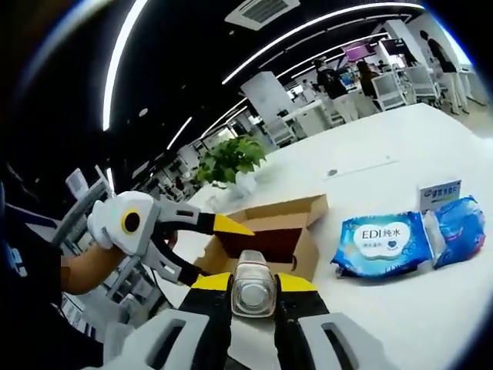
Input: Kindly provide the distance between the blue pack seen at (379, 246) and the box seen at (283, 238).
A. 19.1 cm B. 8.7 cm C. 41.9 cm D. 92.2 cm
Output: A.
Input: I'm curious how long the plant is.
A. 87.1 cm B. 21.3 cm C. 54.5 cm D. 34.1 cm
Output: D.
Input: The blue pack seen at (379, 246) — depth?
A. 42.9 cm B. 4.5 cm C. 20.2 cm D. 9.5 cm
Output: C.
